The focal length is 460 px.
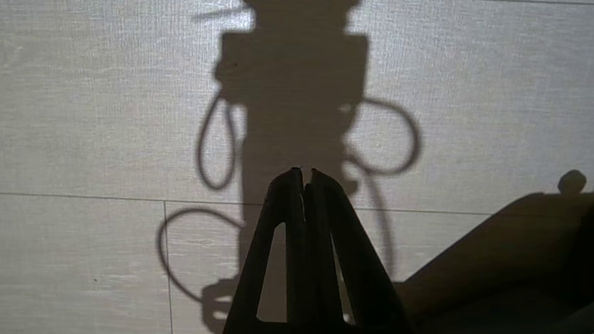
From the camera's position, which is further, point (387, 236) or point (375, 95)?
point (387, 236)

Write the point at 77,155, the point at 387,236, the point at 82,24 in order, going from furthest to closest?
the point at 387,236 → the point at 77,155 → the point at 82,24

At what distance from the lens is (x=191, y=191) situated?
1.500 feet

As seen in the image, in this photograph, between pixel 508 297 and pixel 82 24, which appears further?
pixel 508 297

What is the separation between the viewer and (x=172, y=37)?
0.41 metres

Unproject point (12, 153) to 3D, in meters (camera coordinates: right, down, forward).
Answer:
(-0.281, -0.014, 0.438)

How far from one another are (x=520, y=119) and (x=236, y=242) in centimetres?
29.9

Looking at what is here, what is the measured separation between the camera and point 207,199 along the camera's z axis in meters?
0.46

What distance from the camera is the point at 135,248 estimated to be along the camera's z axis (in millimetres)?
476

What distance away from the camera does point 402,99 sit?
0.44 meters

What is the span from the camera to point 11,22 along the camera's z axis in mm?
400

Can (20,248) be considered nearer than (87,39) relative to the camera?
No

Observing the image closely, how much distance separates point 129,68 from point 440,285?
0.39 m

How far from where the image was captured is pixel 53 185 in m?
0.45

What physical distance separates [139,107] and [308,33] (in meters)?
0.17

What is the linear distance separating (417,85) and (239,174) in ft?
0.60

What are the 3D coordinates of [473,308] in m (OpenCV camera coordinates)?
(0.190, 0.153, 0.503)

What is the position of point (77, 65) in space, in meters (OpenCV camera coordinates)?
(-0.200, -0.092, 0.414)

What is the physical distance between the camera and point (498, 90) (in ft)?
1.44

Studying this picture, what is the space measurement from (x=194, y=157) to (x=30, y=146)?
16.0 cm

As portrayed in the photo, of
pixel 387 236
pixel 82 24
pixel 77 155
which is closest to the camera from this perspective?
pixel 82 24

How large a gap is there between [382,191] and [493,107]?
0.12 meters

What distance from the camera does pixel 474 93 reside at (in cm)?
44.0
